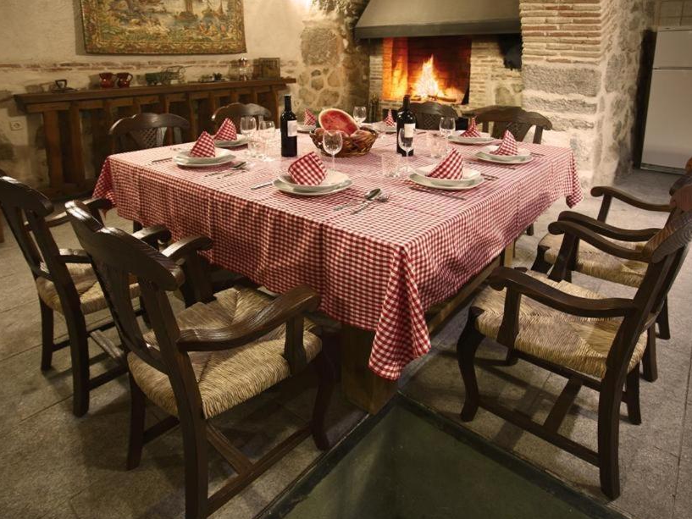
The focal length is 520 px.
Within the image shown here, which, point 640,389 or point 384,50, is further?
point 384,50

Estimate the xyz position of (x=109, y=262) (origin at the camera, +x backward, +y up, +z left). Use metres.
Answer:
(-1.15, -0.01, 0.51)

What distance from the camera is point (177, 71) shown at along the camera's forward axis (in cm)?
494

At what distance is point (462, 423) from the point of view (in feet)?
5.93

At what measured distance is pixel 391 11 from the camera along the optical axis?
6.05 metres

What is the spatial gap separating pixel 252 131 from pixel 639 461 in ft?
6.25

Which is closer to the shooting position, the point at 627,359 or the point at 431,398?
the point at 627,359

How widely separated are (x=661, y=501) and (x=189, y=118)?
14.7 ft

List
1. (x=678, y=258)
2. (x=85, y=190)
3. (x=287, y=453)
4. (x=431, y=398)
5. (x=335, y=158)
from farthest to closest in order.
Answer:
(x=85, y=190) > (x=335, y=158) > (x=431, y=398) > (x=287, y=453) > (x=678, y=258)

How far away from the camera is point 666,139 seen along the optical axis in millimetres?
5320

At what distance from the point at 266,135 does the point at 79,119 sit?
7.85 ft

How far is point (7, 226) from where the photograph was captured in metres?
3.87

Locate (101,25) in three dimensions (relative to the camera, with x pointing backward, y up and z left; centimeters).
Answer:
(-434, 191, 199)

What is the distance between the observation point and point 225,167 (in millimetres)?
2193

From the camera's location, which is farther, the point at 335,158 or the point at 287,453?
the point at 335,158

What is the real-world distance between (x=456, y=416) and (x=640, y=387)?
30.1 inches

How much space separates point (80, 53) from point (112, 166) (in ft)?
8.35

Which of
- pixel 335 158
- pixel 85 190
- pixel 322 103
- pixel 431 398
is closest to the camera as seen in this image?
pixel 431 398

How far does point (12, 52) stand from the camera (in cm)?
400

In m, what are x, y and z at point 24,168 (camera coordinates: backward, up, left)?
(-4.27, 0.72, 2.57)

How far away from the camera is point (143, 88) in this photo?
445cm

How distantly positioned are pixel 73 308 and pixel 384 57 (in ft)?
18.7

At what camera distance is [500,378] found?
2.04m
